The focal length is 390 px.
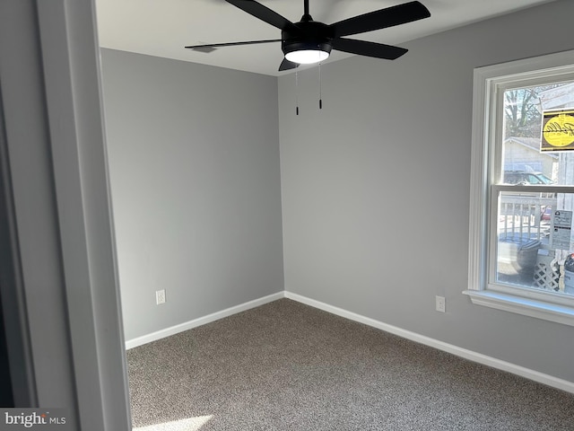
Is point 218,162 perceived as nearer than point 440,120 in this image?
No

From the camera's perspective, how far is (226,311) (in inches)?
152

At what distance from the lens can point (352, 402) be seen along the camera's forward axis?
2424 mm

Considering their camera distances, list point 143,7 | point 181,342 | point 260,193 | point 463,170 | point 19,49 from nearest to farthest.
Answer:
point 19,49 → point 143,7 → point 463,170 → point 181,342 → point 260,193

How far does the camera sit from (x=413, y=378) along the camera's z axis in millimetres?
2672

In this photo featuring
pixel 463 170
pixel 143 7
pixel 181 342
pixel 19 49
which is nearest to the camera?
pixel 19 49

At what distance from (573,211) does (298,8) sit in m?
2.11

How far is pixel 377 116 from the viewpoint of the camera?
10.7 feet

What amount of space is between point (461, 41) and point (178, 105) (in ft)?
7.37

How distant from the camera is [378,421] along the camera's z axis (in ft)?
7.38

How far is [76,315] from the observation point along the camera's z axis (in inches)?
18.2

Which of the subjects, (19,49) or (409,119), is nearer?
(19,49)

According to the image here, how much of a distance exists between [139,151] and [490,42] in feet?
8.74

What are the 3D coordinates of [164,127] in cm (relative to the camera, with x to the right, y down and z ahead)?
(-103, -73, 328)

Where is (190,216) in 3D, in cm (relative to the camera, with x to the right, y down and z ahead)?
(-87, 1, 353)

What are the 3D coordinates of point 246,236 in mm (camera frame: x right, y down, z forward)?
(-415, 214, 3973)

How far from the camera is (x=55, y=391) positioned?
1.51 ft

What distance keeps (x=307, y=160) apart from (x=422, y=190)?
1.25 m

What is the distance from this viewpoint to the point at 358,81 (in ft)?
11.0

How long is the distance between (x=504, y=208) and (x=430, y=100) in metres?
0.94

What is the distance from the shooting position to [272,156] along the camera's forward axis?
13.5 feet

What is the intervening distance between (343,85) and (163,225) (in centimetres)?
199

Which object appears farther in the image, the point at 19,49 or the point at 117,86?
the point at 117,86
